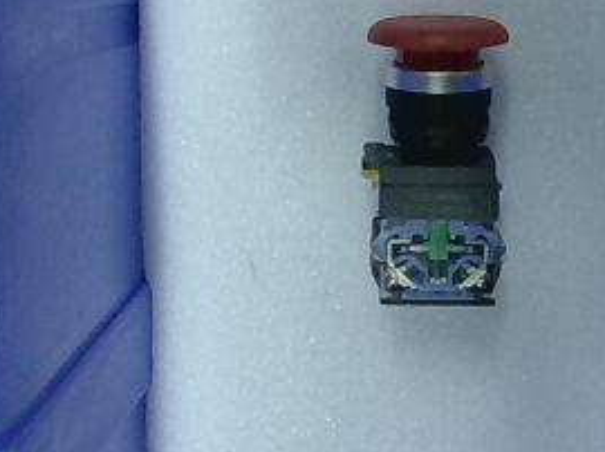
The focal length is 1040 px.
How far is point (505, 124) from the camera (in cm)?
30.6
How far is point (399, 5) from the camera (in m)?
0.300
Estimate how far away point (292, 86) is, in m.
0.304
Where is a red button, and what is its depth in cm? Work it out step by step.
Position in the image: (438, 43)
Edges: (375, 43), (503, 43)
Size in pixels = 503 - 375 = 128 px
Actual size ~ 3.3 cm
Depth = focal length * actual size / size in pixels = 1040 * 3.3 / 128 = 26.8 cm
